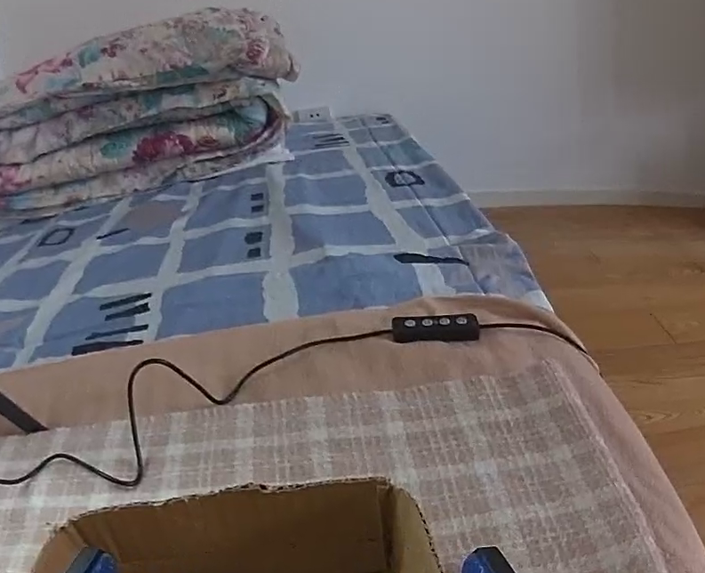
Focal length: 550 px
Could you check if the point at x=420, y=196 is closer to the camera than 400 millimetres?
No.
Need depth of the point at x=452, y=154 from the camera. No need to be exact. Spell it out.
One thousand five hundred sixteen millimetres.
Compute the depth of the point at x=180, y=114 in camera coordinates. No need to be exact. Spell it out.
Nine hundred forty-two millimetres.
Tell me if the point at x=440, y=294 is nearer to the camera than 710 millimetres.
Yes.
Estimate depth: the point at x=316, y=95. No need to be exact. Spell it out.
One thousand four hundred nine millimetres.
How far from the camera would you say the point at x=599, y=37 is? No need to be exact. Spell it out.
One thousand three hundred fifty-eight millimetres.
